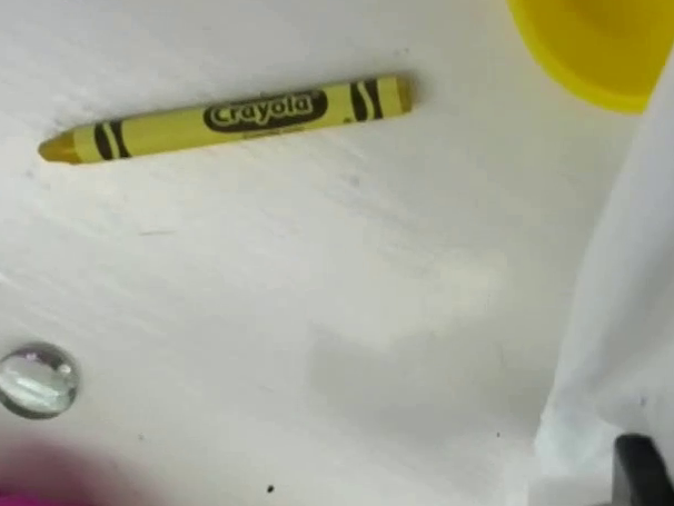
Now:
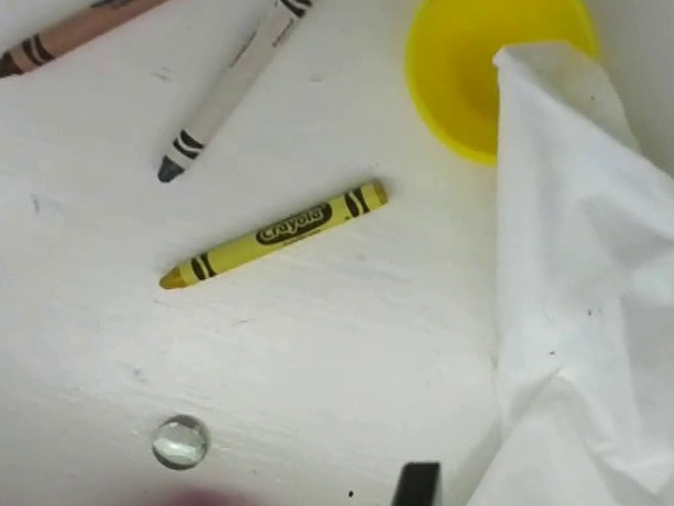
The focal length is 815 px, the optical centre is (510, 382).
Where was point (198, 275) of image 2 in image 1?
[102, 151]
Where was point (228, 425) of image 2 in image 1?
[111, 368]
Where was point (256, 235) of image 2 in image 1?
[204, 113]
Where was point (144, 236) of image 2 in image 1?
[26, 72]
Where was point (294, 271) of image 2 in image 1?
[251, 178]
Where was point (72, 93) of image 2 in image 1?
out of view
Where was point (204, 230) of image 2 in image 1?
[124, 87]
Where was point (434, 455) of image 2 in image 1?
[393, 461]
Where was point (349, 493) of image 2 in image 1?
[269, 487]
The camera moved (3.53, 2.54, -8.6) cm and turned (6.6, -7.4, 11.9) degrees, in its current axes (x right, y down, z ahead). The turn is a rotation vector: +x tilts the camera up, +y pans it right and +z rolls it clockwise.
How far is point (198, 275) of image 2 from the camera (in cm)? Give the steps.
Match in image 1: (102, 151)
Lens distortion: small
With the camera's turn undone = (102, 151) rotated by (-6.6, 7.4, -11.9) degrees = (206, 330)
Parallax in y = 330 - 275 = 55 px
Pixels from centre = 330 - 382 = -52 px
Depth = (focal length · move down - pixels from centre · move ahead) / parallax = (815 · 2.54 - (-52) · (-8.6)) / 55 = (2070.1 - 447.2) / 55 = 1622.9 / 55 = 29.5 cm
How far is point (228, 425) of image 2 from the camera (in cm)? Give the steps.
Match in image 1: (111, 368)
Lens distortion: small
With the camera's turn undone = (111, 368) rotated by (-6.6, 7.4, -11.9) degrees = (245, 529)
Parallax in y = 529 - 425 = 104 px
Pixels from centre = 529 - 382 = 147 px
Depth = (focal length · move down - pixels from centre · move ahead) / parallax = (815 · 2.54 - 147 · (-8.6)) / 104 = (2070.1 - (-1264.2)) / 104 = 3334.3 / 104 = 32.1 cm
